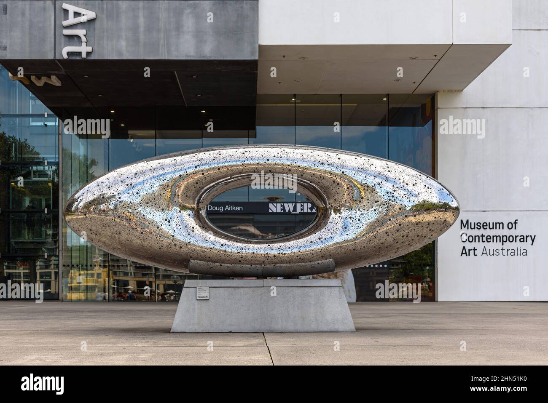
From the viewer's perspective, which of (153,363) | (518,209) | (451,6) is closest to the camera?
(153,363)

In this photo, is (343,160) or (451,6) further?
(451,6)

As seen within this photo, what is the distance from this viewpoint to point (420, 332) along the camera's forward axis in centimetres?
1024

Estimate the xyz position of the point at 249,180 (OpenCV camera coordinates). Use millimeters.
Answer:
(-379, -318, 9906)

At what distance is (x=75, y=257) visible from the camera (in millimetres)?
22281

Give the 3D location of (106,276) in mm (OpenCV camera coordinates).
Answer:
(-5740, 2591, 22125)

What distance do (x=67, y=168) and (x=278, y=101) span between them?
7.66m

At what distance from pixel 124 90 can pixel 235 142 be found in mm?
4267

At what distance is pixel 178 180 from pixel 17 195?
15.3m

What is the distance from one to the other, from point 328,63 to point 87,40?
6.69 metres

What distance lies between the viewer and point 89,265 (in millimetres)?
22234

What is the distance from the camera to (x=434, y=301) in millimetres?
21562

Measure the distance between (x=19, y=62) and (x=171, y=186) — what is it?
943 cm

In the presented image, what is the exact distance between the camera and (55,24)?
54.0 ft

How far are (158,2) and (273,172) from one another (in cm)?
896

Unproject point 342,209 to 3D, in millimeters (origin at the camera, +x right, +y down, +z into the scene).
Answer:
(1026, 119, 9594)

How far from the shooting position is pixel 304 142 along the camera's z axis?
22.2 meters

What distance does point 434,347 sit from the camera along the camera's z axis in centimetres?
798

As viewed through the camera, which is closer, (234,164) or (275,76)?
(234,164)

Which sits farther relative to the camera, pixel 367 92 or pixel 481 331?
pixel 367 92

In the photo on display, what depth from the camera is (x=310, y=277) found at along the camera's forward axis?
21.4 m

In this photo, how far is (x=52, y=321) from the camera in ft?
44.0

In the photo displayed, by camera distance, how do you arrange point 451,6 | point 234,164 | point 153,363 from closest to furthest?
point 153,363
point 234,164
point 451,6
